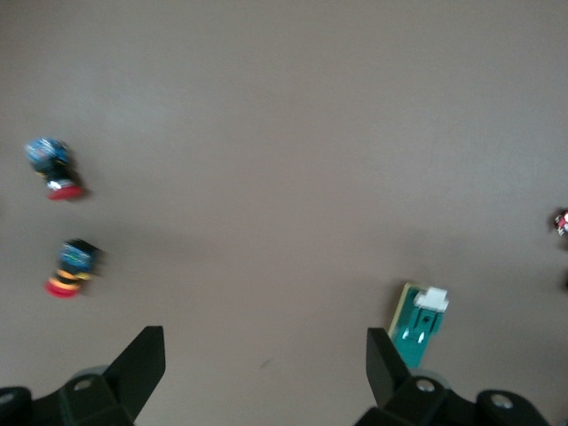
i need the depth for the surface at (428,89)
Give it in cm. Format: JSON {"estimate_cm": 44.6}
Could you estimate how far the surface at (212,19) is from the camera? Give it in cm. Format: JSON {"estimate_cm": 43.5}
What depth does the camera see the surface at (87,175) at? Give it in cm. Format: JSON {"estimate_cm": 46.5}
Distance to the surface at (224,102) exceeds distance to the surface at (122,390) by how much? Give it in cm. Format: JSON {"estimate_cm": 33.5}
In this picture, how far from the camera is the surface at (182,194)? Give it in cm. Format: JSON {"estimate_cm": 46.8}
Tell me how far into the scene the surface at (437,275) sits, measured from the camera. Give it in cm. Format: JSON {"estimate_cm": 48.2}
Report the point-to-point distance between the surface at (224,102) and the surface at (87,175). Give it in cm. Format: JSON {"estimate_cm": 21.3}
